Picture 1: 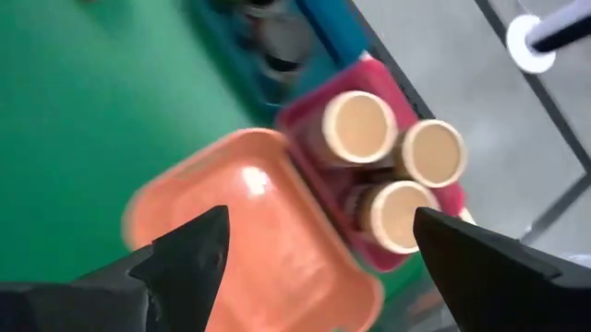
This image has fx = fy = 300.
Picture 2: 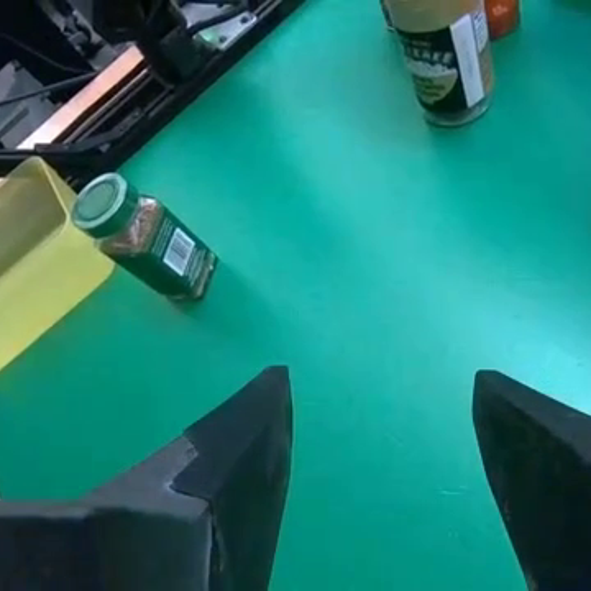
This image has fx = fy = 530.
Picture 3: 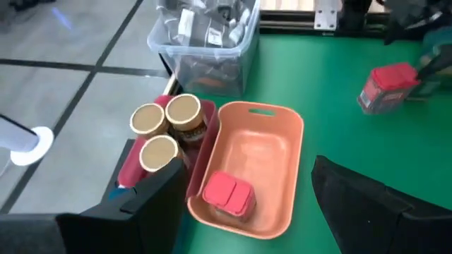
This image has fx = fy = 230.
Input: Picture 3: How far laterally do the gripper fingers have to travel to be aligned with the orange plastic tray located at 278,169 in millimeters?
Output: right: 79 millimetres
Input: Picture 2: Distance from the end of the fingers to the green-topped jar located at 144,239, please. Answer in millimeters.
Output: 289 millimetres
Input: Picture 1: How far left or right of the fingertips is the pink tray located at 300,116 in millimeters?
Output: left: 7 millimetres
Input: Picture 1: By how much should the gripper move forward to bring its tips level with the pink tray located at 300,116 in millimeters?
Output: 185 millimetres
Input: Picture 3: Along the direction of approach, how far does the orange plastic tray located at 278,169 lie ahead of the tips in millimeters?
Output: 263 millimetres
